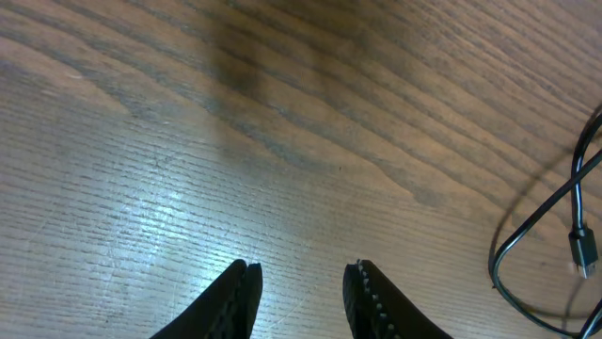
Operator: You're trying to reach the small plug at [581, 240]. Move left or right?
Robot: right
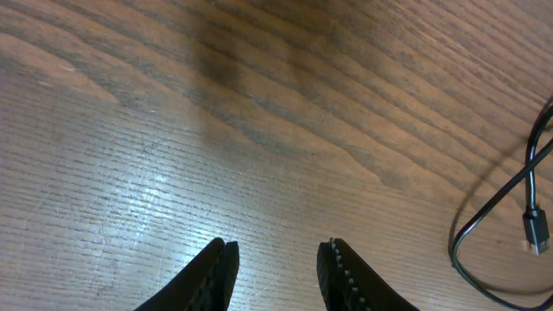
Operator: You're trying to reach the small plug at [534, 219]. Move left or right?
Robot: right
